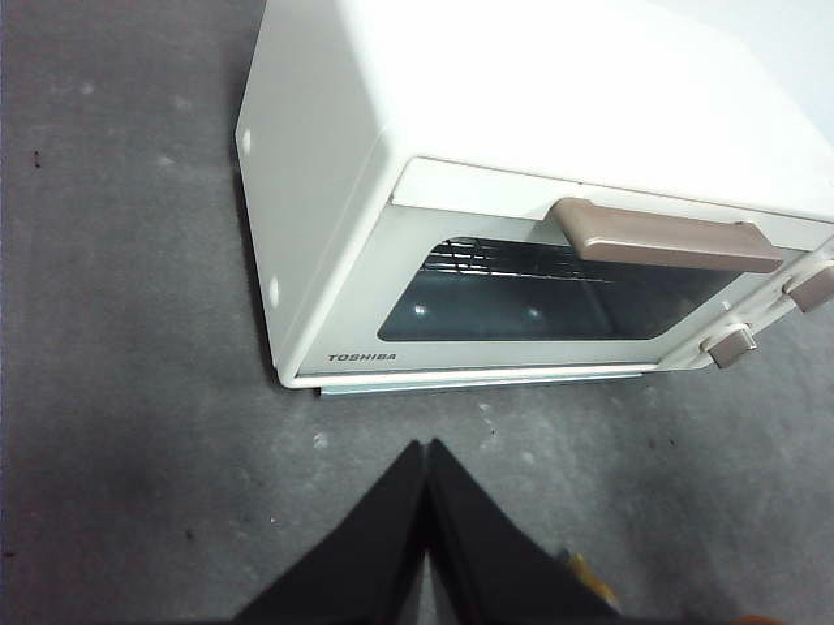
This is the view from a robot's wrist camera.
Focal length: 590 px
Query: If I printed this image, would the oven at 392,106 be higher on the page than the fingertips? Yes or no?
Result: Yes.
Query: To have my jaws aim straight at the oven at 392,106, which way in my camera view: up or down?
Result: Head up to aim at the oven at 392,106.
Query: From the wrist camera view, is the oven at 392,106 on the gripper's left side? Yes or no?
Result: Yes.
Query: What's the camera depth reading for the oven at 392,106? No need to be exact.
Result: Roughly 21 cm from the viewpoint.
